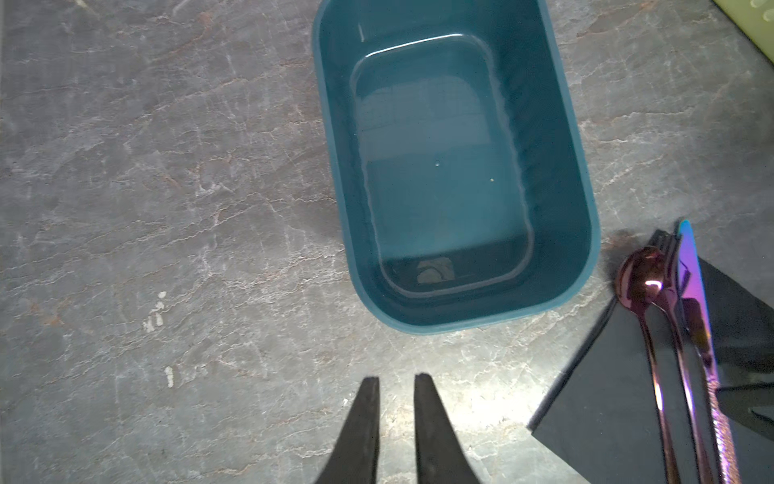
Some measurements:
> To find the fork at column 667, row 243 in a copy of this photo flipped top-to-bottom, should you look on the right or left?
right
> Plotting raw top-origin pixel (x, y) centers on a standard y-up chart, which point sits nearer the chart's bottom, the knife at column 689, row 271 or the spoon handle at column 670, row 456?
the knife
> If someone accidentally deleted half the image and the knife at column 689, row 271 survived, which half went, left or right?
left
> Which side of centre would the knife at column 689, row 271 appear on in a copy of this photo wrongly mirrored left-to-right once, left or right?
left
